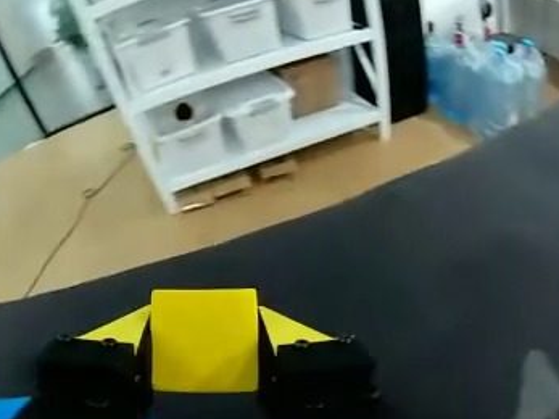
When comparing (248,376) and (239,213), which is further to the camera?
(239,213)

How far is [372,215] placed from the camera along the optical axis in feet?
1.05

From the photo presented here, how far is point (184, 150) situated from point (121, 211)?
52.6 centimetres

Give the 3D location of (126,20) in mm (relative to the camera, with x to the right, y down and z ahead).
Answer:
(-707, -926, 1339)

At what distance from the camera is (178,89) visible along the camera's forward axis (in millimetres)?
1201

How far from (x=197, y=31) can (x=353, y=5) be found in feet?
2.49

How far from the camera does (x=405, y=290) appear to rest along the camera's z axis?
25.5 centimetres

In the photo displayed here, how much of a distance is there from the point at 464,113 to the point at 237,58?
1.21 m

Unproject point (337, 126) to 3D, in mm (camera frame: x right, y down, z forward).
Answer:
(281, -380, 1550)

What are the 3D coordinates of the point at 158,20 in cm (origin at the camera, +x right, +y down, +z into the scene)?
(-51.7, -86.6, 130.0)

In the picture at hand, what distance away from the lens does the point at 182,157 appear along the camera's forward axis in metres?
1.42

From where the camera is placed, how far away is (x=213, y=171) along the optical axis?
1.48 m

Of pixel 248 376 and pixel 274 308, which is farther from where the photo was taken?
pixel 274 308

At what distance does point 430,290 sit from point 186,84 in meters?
1.19

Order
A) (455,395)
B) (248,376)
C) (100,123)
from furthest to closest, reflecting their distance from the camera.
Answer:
(100,123), (455,395), (248,376)

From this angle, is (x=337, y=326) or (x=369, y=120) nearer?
(x=337, y=326)

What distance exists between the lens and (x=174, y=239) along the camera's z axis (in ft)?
4.65

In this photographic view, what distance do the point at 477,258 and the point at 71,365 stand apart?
0.974 feet

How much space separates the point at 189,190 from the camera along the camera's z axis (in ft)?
5.19

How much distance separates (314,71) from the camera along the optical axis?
1505 mm

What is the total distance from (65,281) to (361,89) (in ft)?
5.96

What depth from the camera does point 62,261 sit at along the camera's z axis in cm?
139.3

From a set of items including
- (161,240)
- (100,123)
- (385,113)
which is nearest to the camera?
(161,240)
